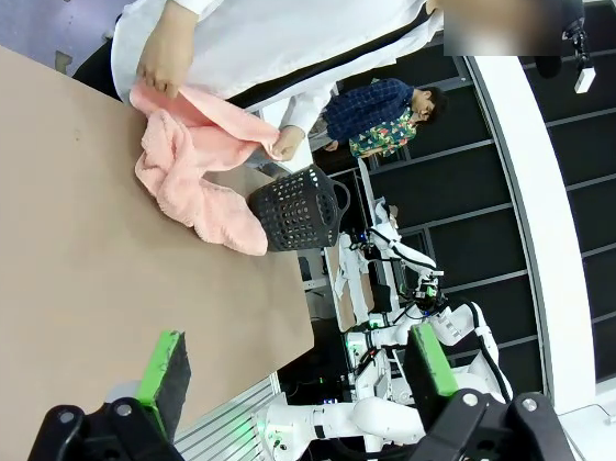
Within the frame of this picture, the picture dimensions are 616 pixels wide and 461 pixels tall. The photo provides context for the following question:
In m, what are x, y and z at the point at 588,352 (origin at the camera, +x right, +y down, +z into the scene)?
(2.688, 1.174, 3.023)

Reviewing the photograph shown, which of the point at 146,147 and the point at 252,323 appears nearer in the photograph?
the point at 146,147

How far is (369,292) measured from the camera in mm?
3381

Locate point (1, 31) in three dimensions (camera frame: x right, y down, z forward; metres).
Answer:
(-1.284, -0.839, 1.159)

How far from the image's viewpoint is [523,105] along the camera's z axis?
10.826 ft

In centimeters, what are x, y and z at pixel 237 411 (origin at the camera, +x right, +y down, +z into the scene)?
(-19.4, 50.7, 102.7)

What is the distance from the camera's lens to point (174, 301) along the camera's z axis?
69.0 cm

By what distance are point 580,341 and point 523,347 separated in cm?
59.0

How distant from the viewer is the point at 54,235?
0.464 m

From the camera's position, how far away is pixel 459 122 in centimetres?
354.6

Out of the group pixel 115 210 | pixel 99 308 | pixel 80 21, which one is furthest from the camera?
pixel 80 21

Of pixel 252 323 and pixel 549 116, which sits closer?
pixel 252 323

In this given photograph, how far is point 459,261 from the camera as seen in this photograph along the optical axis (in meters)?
3.558

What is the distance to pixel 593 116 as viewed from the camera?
307.3cm

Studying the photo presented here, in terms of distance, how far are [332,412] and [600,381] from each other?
3.524 m

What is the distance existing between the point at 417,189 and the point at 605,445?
9.486 ft

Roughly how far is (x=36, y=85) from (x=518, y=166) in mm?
3714

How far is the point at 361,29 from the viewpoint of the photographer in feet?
2.224

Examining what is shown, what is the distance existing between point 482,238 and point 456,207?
1.262ft

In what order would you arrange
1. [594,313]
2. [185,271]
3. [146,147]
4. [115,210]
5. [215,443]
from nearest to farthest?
1. [115,210]
2. [146,147]
3. [185,271]
4. [215,443]
5. [594,313]

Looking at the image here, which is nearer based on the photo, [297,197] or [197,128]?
[197,128]

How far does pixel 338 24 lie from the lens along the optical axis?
2.188ft

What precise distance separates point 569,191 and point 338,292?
254.9 cm
